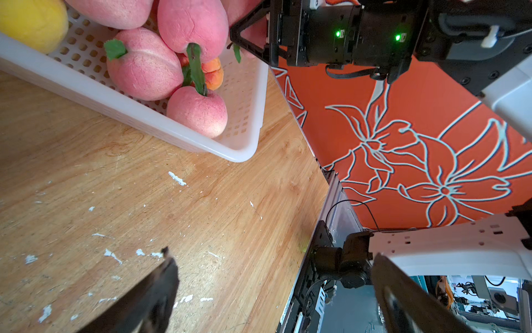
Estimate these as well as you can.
By how much should the gripper move forward to bring its tips level with the pink peach at pixel (191, 21)?
A: 11.0cm
B: 6.7cm
C: 18.0cm
Answer:
C: 18.0cm
To point the jaws dead-on at the pink peach at pixel (191, 21), how much should they move horizontally and vertically in the gripper's frame?
A: left 8.3cm / up 12.3cm
B: right 8.3cm / down 12.3cm
C: right 8.3cm / up 12.3cm
D: left 8.3cm / down 12.3cm
Answer:
A: left 8.3cm / up 12.3cm
Is the leaf at pixel (115, 47) inside 16cm of the manipulator's finger tips?
A: No
B: Yes
Answer:
A: No
